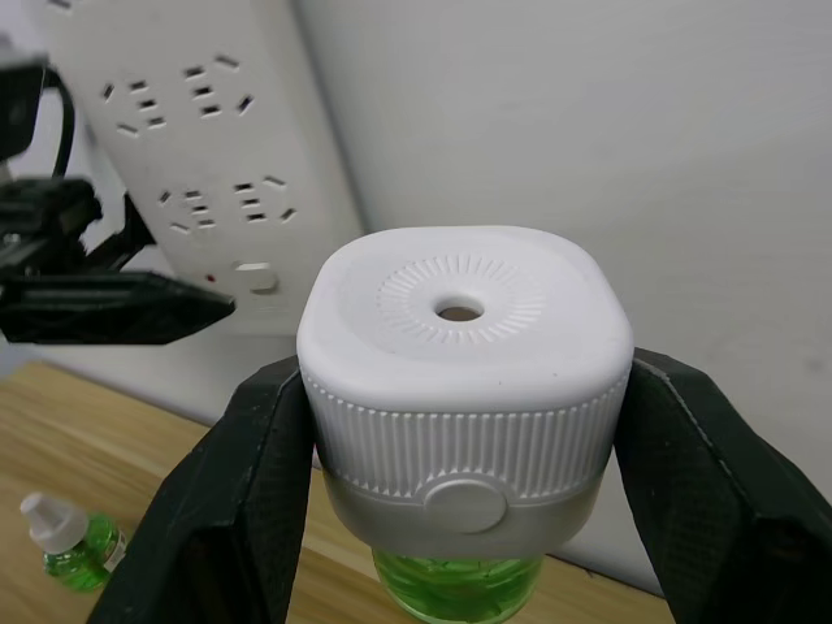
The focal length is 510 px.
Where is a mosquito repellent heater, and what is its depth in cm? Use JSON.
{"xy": [466, 351], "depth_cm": 7.7}
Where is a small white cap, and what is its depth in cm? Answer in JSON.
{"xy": [59, 523], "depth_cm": 33.6}
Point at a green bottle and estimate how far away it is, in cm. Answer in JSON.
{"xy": [82, 545], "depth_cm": 34.2}
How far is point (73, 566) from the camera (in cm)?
33.5
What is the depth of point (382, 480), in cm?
7.8
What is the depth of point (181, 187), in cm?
19.8
